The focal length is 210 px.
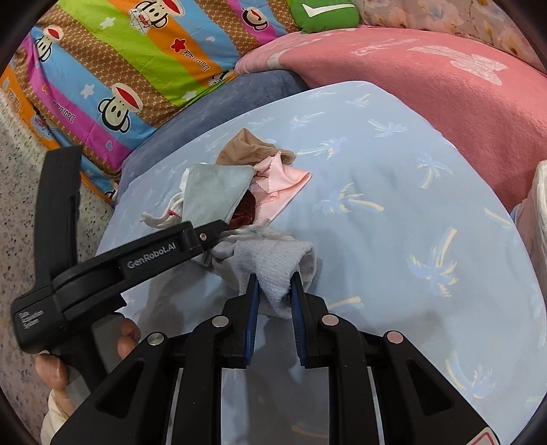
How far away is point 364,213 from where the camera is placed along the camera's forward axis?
158 millimetres

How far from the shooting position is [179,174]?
1.117 feet

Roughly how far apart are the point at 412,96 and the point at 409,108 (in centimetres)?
11.0

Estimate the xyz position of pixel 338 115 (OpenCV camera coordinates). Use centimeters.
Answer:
(8.8, -15.8, 25.3)

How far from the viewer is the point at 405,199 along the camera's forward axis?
0.488 feet

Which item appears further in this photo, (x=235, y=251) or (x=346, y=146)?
(x=346, y=146)

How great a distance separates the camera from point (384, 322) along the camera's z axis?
0.359 feet

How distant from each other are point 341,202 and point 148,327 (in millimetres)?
228

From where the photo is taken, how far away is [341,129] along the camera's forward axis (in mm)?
232

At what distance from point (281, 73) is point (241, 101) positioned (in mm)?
176

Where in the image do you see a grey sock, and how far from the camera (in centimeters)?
(273, 267), 10.8 centimeters

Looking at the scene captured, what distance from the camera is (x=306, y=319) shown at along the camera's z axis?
0.261 feet

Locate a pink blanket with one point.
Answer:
(428, 78)

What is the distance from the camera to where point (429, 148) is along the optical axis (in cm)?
16.5

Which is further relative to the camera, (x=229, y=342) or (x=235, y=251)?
(x=235, y=251)

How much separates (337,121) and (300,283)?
23.4 cm

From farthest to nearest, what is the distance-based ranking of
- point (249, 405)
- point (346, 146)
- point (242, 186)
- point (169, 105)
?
1. point (169, 105)
2. point (346, 146)
3. point (242, 186)
4. point (249, 405)

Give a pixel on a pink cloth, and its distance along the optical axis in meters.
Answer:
(283, 185), 0.199 meters

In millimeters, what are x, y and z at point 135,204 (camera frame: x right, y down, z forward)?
(-296, -54, 377)

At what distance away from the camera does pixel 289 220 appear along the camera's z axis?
0.604 ft
